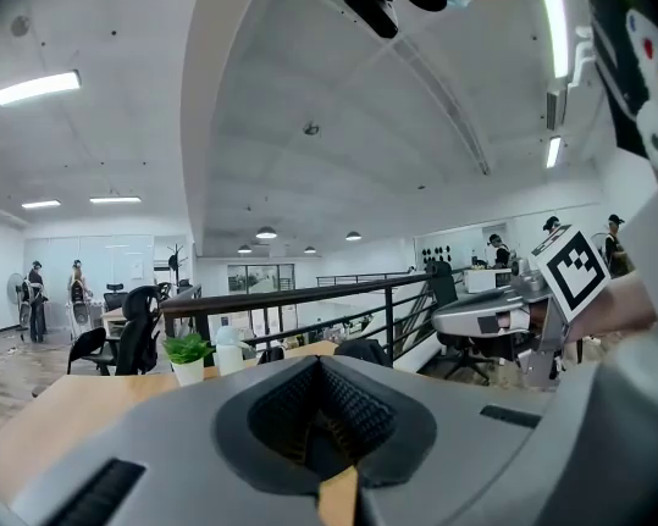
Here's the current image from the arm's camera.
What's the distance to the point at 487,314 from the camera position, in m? Approximately 0.16 m.
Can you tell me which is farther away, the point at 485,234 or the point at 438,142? The point at 485,234.
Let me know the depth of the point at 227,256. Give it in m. Approximately 6.78 m.
